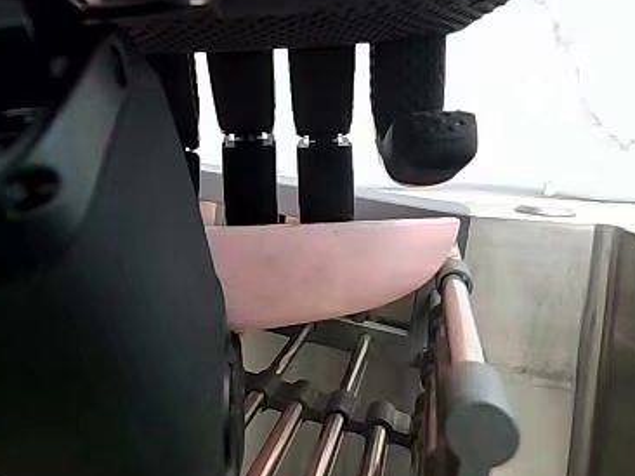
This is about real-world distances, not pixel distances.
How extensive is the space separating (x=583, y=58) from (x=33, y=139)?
392mm

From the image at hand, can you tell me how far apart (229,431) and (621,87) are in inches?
14.75

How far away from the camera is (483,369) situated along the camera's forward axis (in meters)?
0.08

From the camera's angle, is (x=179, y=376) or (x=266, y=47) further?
(x=266, y=47)

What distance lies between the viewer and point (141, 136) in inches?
2.34

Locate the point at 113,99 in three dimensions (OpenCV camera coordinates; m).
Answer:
(-0.023, -0.015, 0.055)

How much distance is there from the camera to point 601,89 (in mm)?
358

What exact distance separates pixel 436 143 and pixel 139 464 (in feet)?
0.28

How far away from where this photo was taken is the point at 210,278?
0.08m

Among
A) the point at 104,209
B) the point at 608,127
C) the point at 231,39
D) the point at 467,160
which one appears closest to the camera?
the point at 104,209

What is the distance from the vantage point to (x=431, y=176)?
0.12 metres

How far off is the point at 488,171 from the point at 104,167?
1.200 feet

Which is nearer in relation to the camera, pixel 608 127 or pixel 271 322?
pixel 271 322

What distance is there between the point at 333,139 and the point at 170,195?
82 millimetres

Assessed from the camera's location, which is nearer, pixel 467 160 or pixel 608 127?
pixel 467 160

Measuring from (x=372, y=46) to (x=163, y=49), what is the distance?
4.8 cm

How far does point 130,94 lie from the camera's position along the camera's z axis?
0.06 meters

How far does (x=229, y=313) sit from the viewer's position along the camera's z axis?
0.330 feet

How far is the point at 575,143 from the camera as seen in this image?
1.209 feet

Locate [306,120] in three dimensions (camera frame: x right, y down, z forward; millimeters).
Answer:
(-3, -31, 133)

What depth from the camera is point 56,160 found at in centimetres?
4.6

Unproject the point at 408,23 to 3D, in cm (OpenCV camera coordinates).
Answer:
(1.6, -3.7, 8.6)

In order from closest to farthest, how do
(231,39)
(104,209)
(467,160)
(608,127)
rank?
1. (104,209)
2. (231,39)
3. (467,160)
4. (608,127)
